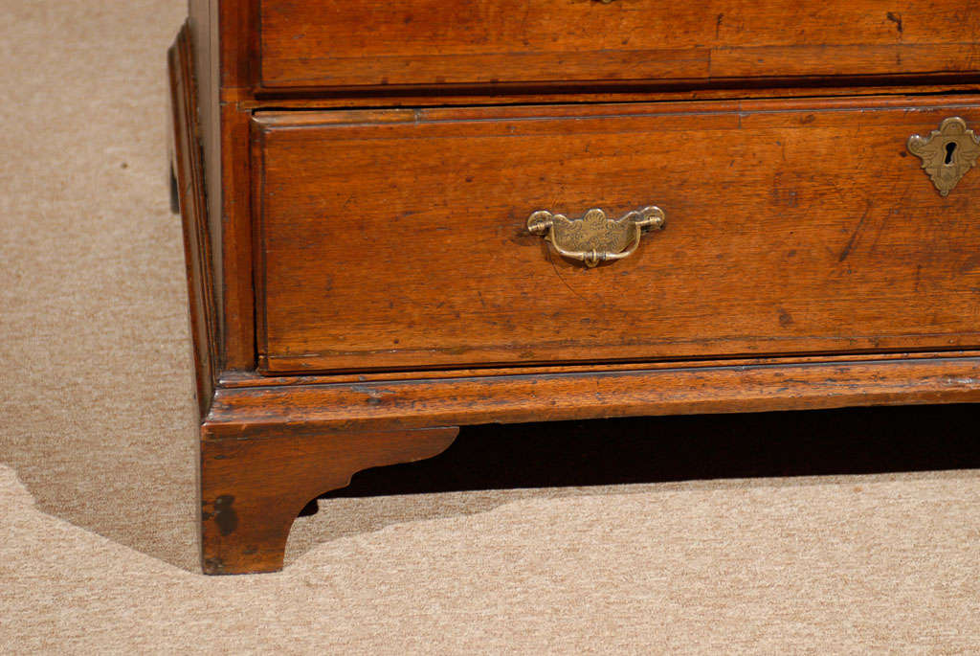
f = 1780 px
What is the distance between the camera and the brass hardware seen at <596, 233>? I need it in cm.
146.0 cm

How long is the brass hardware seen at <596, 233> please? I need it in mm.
110 mm

